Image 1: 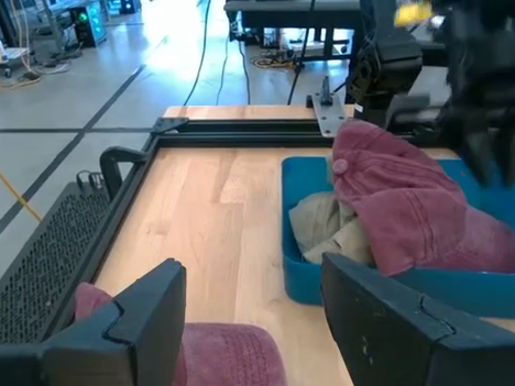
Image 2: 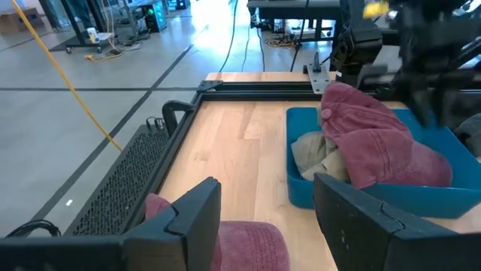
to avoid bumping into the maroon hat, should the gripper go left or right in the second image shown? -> Left
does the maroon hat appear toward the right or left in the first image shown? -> Right
